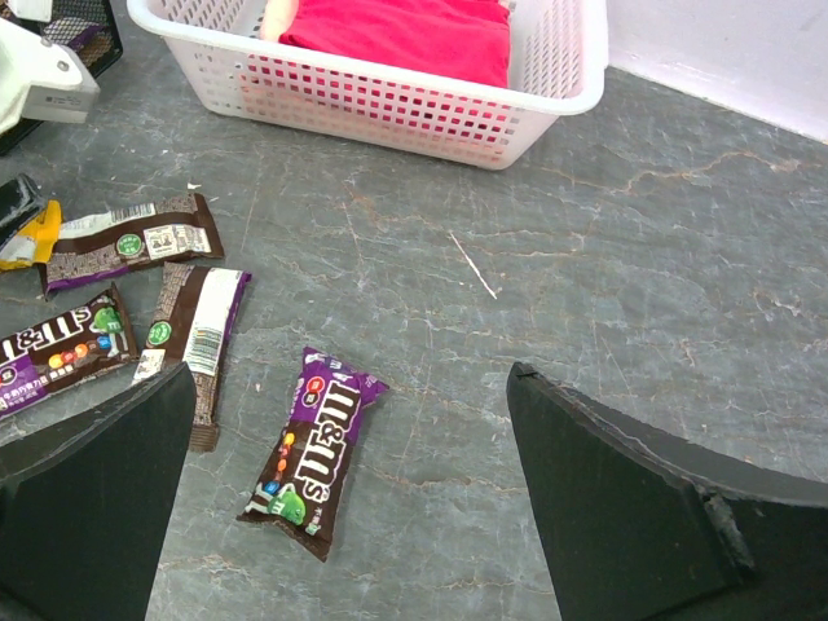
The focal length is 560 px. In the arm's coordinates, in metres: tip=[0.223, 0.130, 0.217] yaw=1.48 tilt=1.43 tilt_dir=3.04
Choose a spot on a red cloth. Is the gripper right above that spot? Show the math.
Red cloth: pixel (444, 38)
Where the gripper would land: (325, 514)
Offset right in the picture ≈ 0.091 m
Offset up in the picture ≈ 0.392 m
Picture right, in the arm's axes = (cos(yaw), sin(yaw)) = (cos(1.48), sin(1.48)) = (0.091, 0.996)
Picture up, in the arm's axes = (-sin(yaw), cos(yaw)) = (-0.996, 0.091)
Move = offset right · picture right + offset up · picture up = 0.091 · (0.091, 0.996) + 0.392 · (-0.996, 0.091) = (-0.382, 0.126) m
Target = tip + move = (0.223, 0.130) + (-0.382, 0.126) = (-0.159, 0.256) m
Distance to move = √((-0.382)² + 0.126²) = 0.402 m
Lined up (within 0.02 m)? 0.402 ≥ 0.02, so no
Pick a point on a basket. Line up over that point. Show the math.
Basket: pixel (401, 109)
Where the gripper would land: (325, 514)
Offset right in the picture ≈ 0.047 m
Offset up in the picture ≈ 0.283 m
Picture right, in the arm's axes = (cos(yaw), sin(yaw)) = (cos(1.48), sin(1.48)) = (0.091, 0.996)
Picture up, in the arm's axes = (-sin(yaw), cos(yaw)) = (-0.996, 0.091)
Move = offset right · picture right + offset up · picture up = 0.047 · (0.091, 0.996) + 0.283 · (-0.996, 0.091) = (-0.278, 0.073) m
Target = tip + move = (0.223, 0.130) + (-0.278, 0.073) = (-0.055, 0.203) m
Distance to move = √((-0.278)² + 0.073²) = 0.287 m
Lined up before the move (within 0.02 m)? 0.287 ≥ 0.02, so no
